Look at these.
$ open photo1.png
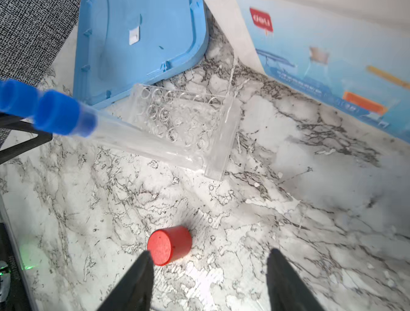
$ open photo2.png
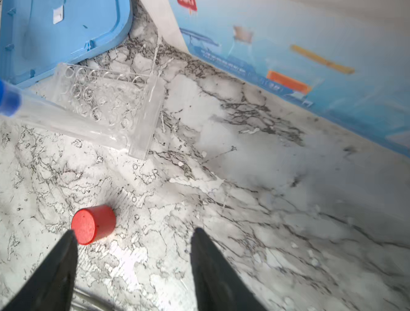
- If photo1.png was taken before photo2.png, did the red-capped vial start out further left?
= no
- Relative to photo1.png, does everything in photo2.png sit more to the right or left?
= left
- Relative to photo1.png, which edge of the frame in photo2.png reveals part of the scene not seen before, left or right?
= right
